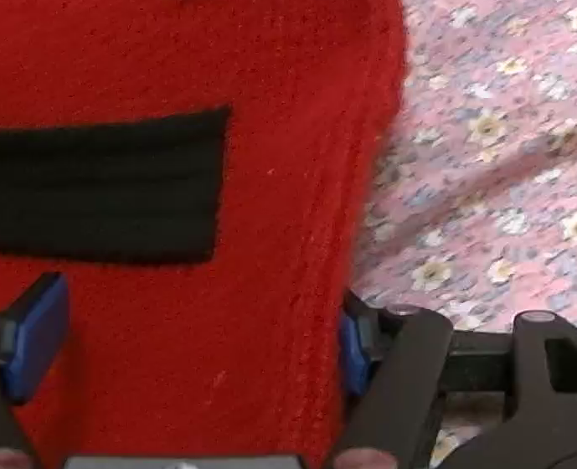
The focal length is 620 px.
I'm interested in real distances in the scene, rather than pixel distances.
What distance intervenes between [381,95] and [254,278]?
5.6cm

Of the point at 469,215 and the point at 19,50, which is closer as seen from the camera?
the point at 469,215

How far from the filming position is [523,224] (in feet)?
0.505

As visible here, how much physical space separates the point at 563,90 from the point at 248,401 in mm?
123

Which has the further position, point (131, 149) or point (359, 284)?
point (131, 149)

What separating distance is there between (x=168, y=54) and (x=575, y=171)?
0.127 meters

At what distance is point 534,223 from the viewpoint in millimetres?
153

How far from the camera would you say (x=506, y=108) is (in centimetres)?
17.0

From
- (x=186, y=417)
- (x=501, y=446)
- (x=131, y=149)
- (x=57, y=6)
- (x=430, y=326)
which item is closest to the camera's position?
(x=501, y=446)

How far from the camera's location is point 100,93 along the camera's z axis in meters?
0.186

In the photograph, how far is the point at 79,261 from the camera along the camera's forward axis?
17.8 centimetres

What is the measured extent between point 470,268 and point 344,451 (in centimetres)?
9.6

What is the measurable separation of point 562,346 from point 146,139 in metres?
0.131

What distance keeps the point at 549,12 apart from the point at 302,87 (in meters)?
0.086

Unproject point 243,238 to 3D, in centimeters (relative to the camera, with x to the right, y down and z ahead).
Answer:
(-1.2, 0.1, 16.7)

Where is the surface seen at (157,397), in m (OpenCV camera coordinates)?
(-0.033, 0.044, 0.159)

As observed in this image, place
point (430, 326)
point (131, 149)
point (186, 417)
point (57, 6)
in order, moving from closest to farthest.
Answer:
point (430, 326) → point (186, 417) → point (131, 149) → point (57, 6)

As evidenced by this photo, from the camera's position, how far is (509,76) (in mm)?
175

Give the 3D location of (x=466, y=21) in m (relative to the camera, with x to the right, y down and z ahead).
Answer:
(0.058, -0.065, 0.183)

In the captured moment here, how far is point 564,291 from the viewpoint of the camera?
0.469 feet

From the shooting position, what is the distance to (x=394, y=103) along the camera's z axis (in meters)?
0.149

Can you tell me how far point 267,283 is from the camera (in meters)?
0.159

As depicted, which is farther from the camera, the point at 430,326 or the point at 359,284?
the point at 359,284
